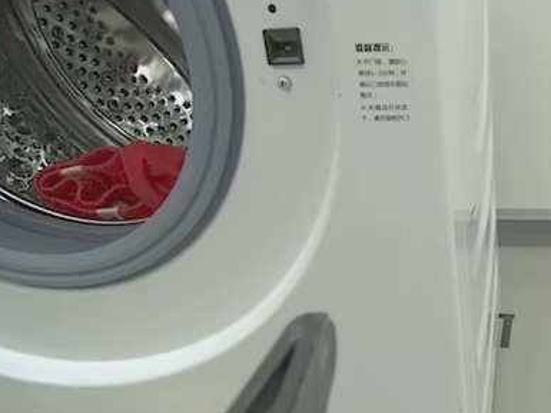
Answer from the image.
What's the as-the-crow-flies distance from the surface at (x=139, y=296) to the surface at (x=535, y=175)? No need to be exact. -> 68 cm
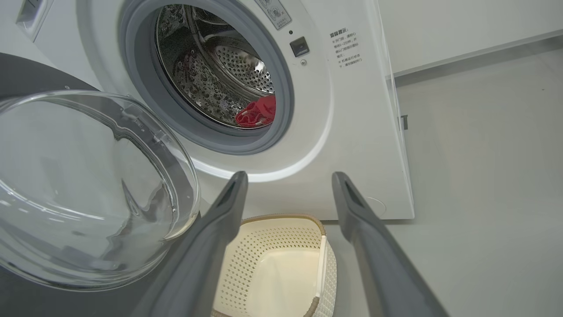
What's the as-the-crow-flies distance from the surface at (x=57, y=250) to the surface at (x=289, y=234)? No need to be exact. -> 43 cm
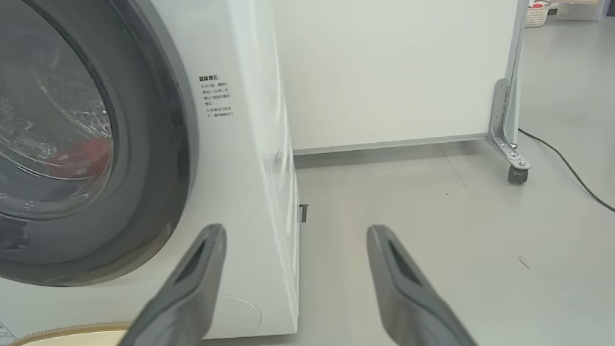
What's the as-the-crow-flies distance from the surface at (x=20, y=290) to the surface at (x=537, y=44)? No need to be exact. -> 269 cm
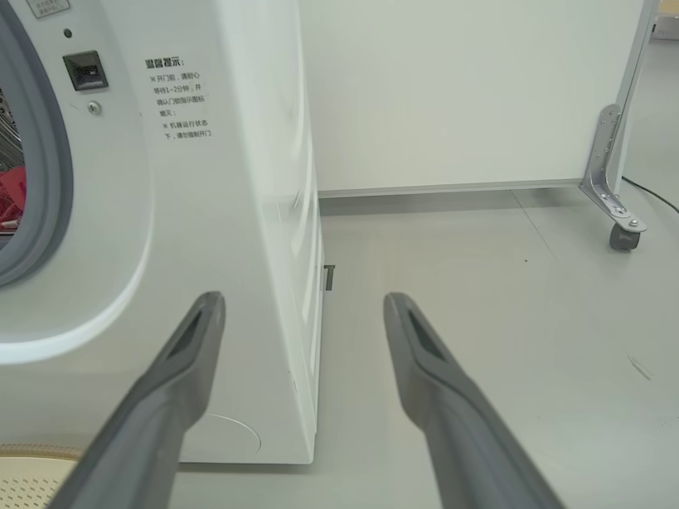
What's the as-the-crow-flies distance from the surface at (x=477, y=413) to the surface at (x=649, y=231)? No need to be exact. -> 100 cm
